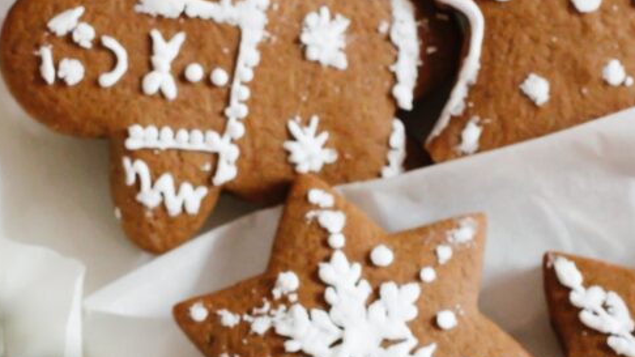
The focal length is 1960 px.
Could you estimate how far the gingerbread cookie at pixel (221, 72) is from the camera? (in centimeters) A rough figure will do.
=> 43 cm.
